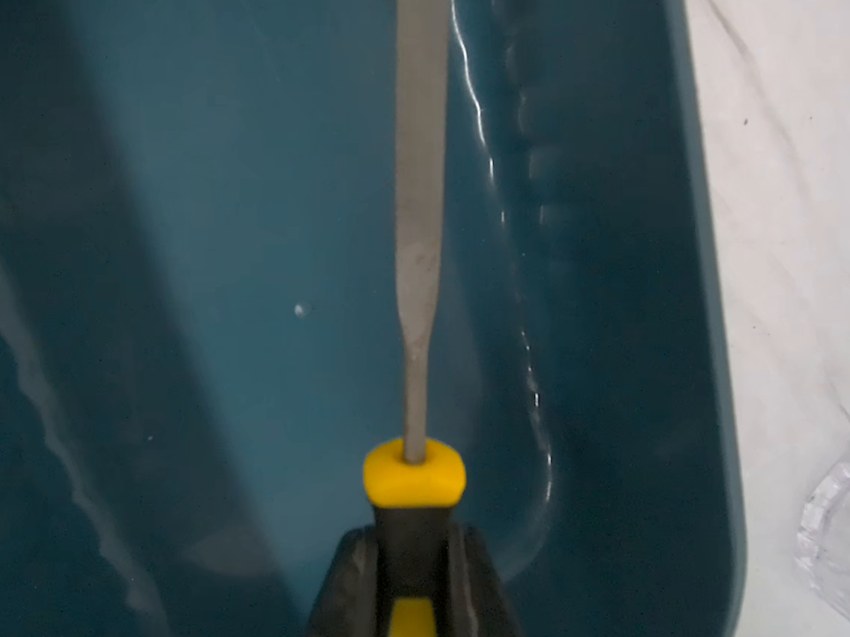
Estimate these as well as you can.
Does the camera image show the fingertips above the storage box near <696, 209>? No.
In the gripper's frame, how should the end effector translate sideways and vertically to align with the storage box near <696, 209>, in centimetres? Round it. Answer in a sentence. Aligning the claw with the storage box near <696, 209> in the tool frame takes 6 centimeters to the right and 5 centimeters up.
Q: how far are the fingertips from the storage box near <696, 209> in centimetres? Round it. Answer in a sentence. The gap from the gripper tips to the storage box near <696, 209> is around 9 centimeters.
